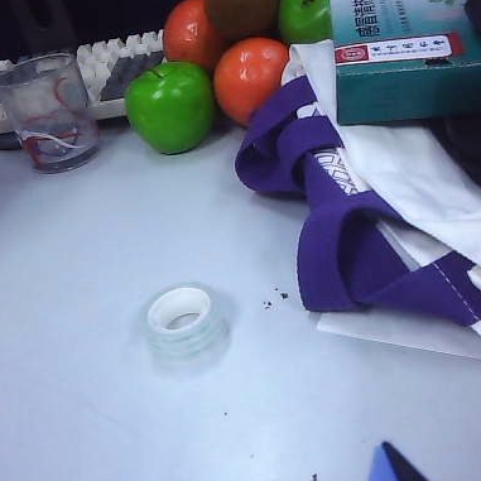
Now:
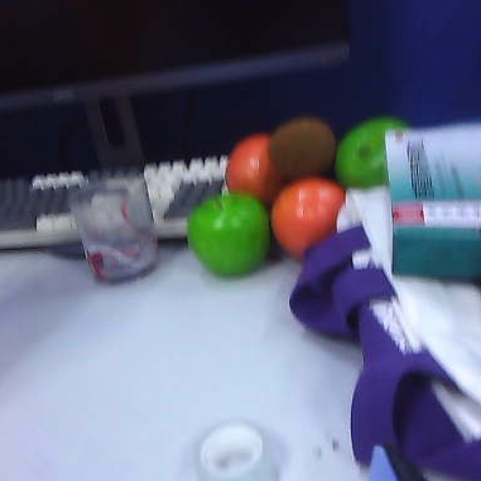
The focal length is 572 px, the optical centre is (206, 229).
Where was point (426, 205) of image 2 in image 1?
[371, 43]
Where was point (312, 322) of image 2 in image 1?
[259, 184]
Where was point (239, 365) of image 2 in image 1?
[187, 234]
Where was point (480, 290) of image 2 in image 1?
[428, 130]
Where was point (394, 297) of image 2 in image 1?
[339, 143]
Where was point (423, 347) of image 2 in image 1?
[369, 188]
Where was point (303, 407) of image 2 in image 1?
[253, 265]
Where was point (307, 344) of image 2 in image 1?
[255, 207]
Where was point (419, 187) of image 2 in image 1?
[364, 27]
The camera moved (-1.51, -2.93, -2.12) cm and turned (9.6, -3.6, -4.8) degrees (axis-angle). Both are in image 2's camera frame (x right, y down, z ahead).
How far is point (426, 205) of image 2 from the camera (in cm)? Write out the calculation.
Match in image 1: (371, 43)
Lens distortion: small
With the camera's turn undone = (371, 43) rotated by (-9.6, 3.6, 4.8) degrees = (415, 157)
Parallax in y = 157 - 205 = -48 px
Pixels from centre = 157 - 229 = -72 px
Depth = (focal length * move down - pixels from centre * move ahead) / parallax = (572 * (-2.93) - (-72) * (-2.12)) / (-48) = (-1675.96 - 152.64) / (-48) = -1828.6 / (-48) = 38.1 cm
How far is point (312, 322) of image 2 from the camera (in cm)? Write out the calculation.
Match in image 1: (259, 184)
Lens distortion: small
With the camera's turn undone = (259, 184) rotated by (-9.6, 3.6, 4.8) degrees = (295, 286)
Parallax in y = 286 - 322 = -36 px
Pixels from centre = 286 - 229 = 57 px
Depth = (focal length * move down - pixels from centre * move ahead) / parallax = (572 * (-2.93) - 57 * (-2.12)) / (-36) = (-1675.96 - (-120.84)) / (-36) = -1555.12 / (-36) = 43.2 cm
